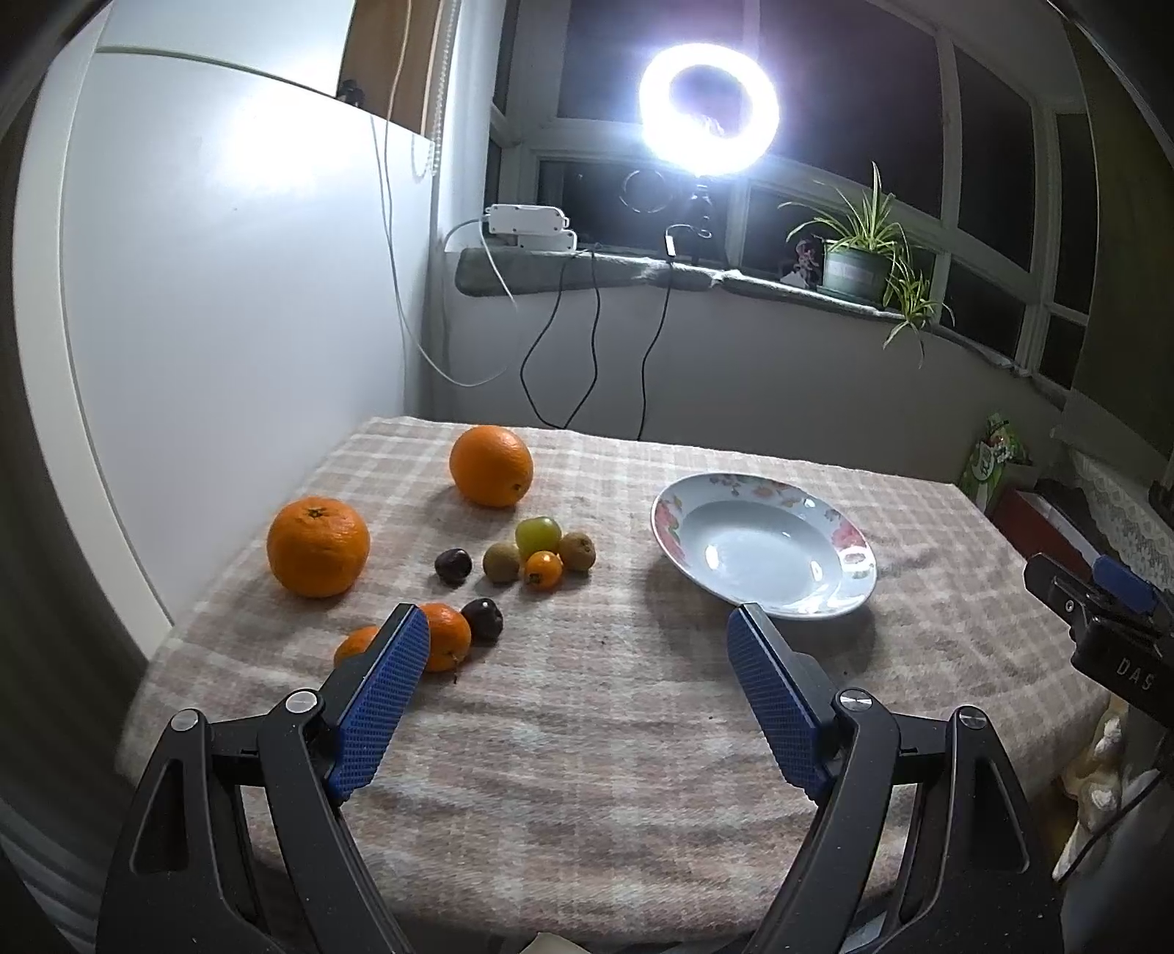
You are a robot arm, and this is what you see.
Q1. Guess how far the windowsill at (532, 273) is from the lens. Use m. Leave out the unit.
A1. 0.655

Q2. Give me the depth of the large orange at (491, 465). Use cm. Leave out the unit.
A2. 34.7

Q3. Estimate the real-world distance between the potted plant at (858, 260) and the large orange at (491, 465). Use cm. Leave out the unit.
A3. 77.0

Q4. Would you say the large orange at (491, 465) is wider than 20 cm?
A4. no

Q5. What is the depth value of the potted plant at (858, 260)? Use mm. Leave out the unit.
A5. 639

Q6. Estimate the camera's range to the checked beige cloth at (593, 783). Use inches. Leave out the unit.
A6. 6.9

